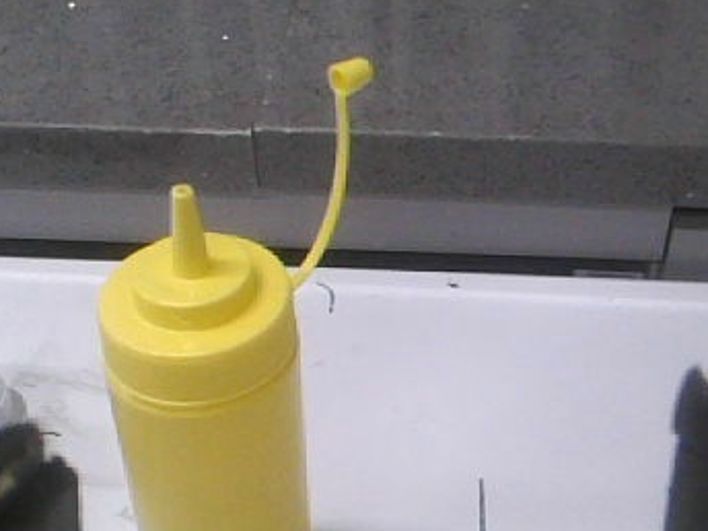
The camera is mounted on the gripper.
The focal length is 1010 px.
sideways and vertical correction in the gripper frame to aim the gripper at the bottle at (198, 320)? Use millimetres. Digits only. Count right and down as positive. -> (-47, 61)
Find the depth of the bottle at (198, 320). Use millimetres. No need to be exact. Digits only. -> 294
